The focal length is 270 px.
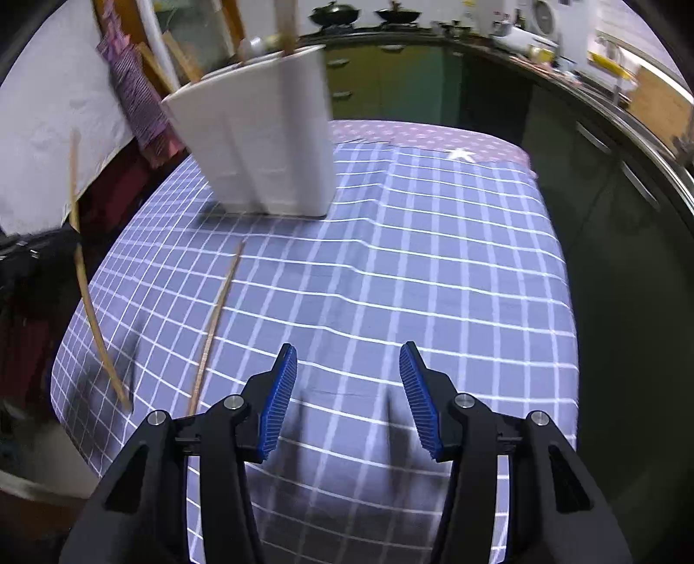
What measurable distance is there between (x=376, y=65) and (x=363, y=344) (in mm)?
1632

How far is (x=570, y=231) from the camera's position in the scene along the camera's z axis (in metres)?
0.541

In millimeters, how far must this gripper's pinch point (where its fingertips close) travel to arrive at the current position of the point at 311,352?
60

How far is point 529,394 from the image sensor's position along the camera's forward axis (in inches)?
5.62

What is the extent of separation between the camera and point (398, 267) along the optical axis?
0.214 metres

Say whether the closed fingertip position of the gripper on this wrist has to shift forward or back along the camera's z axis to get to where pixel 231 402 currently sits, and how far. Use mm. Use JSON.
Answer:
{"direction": "back", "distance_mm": 55}

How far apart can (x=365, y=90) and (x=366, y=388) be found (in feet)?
5.516

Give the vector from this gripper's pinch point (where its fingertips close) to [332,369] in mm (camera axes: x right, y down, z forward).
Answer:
(-10, 20, 46)

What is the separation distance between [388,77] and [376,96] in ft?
0.508

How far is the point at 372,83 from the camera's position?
1.249 metres

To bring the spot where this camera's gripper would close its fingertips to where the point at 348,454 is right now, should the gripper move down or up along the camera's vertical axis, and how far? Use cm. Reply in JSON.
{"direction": "down", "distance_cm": 6.8}

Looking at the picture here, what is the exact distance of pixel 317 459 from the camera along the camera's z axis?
143 mm

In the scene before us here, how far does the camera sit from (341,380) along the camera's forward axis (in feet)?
0.561

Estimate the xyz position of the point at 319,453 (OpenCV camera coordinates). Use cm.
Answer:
(-1.6, 10.5, 14.5)

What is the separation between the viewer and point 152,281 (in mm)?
247

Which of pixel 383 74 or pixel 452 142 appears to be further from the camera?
pixel 383 74

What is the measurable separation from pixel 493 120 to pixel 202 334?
3.999ft

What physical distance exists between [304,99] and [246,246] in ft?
0.490

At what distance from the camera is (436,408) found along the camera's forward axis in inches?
2.93

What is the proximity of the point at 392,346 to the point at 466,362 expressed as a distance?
5.4cm

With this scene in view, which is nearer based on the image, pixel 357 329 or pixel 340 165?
pixel 357 329

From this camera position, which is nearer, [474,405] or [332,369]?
[474,405]

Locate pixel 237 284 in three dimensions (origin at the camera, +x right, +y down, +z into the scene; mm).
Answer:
(-95, -2, 225)

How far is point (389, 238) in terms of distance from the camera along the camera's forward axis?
23.1 cm

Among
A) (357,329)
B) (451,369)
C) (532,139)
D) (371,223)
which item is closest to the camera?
(451,369)

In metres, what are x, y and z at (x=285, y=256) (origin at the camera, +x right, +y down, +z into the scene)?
(-0.053, -0.027, 0.235)

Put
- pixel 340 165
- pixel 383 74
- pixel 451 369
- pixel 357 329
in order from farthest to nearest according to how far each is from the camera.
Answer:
pixel 383 74 → pixel 340 165 → pixel 357 329 → pixel 451 369
